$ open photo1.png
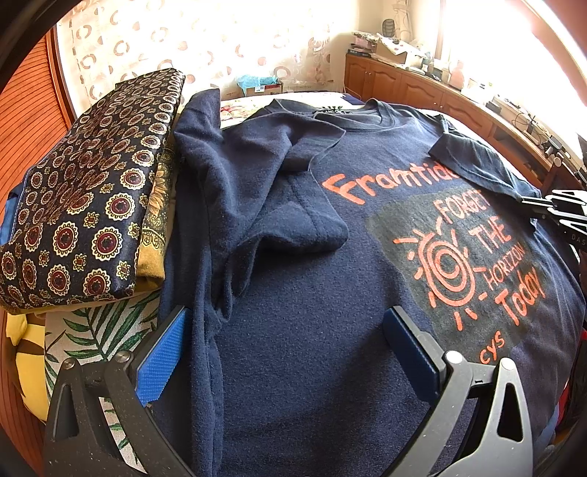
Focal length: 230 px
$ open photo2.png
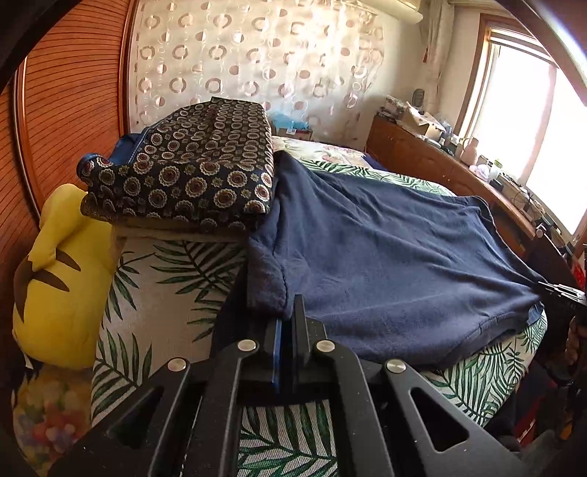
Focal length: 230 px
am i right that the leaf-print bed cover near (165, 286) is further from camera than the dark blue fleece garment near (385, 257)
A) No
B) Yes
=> A) No
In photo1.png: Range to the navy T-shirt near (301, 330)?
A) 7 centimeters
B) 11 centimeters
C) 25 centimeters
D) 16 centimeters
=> B) 11 centimeters
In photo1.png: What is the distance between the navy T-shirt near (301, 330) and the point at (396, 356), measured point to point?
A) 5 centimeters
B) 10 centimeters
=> A) 5 centimeters
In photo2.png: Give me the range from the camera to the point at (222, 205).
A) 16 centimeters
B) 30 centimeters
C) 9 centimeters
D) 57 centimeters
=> A) 16 centimeters
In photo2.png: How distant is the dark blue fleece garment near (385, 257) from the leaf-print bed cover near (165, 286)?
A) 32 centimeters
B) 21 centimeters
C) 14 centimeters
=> B) 21 centimeters
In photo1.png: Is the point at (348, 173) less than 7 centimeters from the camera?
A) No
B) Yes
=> A) No
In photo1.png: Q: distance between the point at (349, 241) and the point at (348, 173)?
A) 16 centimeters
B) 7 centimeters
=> B) 7 centimeters
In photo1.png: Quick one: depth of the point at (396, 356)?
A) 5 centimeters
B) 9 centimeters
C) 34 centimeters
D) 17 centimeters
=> B) 9 centimeters
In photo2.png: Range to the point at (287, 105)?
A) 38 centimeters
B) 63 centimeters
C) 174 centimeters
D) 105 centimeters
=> C) 174 centimeters
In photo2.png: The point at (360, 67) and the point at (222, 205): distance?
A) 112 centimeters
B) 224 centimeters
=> B) 224 centimeters
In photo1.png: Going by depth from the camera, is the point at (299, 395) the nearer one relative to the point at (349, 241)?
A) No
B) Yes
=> B) Yes
